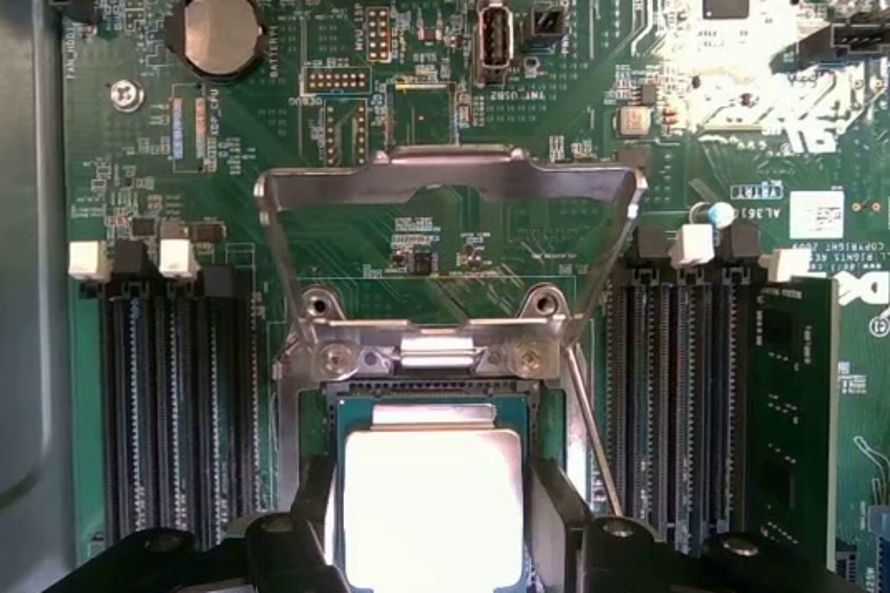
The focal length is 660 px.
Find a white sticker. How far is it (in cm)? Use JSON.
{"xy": [816, 211], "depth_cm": 15.9}
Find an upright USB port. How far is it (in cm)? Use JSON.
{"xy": [493, 39], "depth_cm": 14.7}
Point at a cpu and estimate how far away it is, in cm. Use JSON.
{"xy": [435, 517], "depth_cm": 15.6}
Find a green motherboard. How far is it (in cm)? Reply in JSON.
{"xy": [435, 118], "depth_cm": 16.1}
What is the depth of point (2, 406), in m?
0.142
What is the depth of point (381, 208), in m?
0.162
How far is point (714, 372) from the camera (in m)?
0.157
